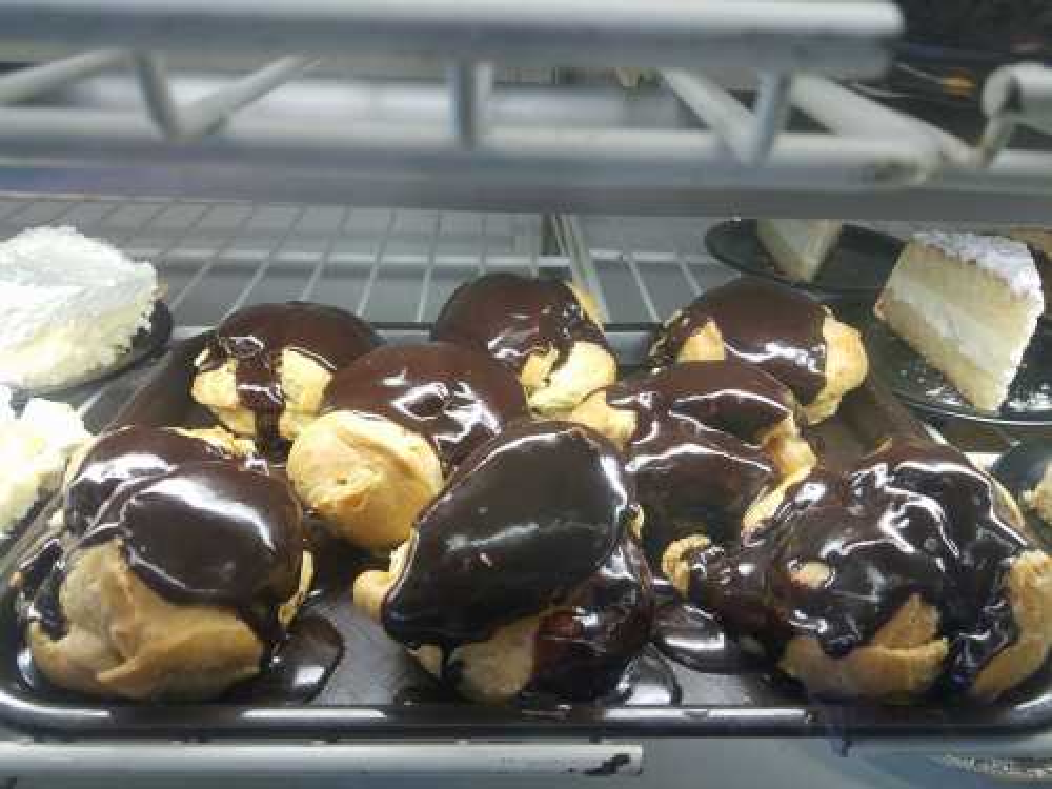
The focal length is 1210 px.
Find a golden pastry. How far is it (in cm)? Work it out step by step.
Location: (522, 571)
Edge pixels: (434, 674), (617, 457)
Apparent size = sqrt((617 - 434)**2 + (674 - 457)**2) = 284 px
True size ~ 8.6 cm
Distance = focal length * true size / apparent size = 1210 * 8.6 / 284 = 36.6 cm
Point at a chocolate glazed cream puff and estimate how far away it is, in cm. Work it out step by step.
Location: (165, 571)
Edge pixels: (32, 659), (289, 489)
Apparent size = sqrt((289 - 32)**2 + (659 - 489)**2) = 308 px
True size ~ 9.3 cm
Distance = focal length * true size / apparent size = 1210 * 9.3 / 308 = 36.5 cm
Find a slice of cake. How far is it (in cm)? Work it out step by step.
Location: (966, 308)
Edge pixels: (924, 234), (1006, 394)
Apparent size = sqrt((1006 - 924)**2 + (394 - 234)**2) = 180 px
True size ~ 8.5 cm
Distance = focal length * true size / apparent size = 1210 * 8.5 / 180 = 57.1 cm
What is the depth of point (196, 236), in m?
0.676
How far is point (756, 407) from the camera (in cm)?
44.6
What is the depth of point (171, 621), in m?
0.359
